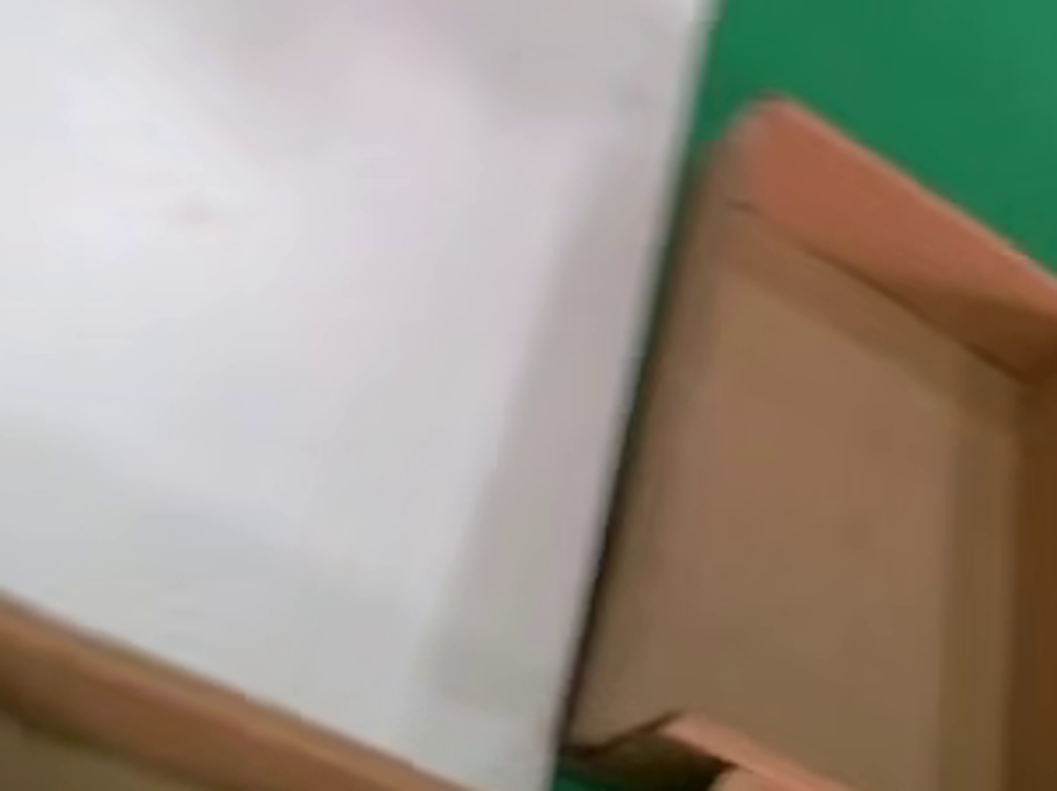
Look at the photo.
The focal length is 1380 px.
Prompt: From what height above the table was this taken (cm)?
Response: 32.9 centimetres

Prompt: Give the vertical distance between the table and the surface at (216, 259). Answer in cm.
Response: 0.0 centimetres

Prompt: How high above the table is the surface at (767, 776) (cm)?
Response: 5.2 centimetres

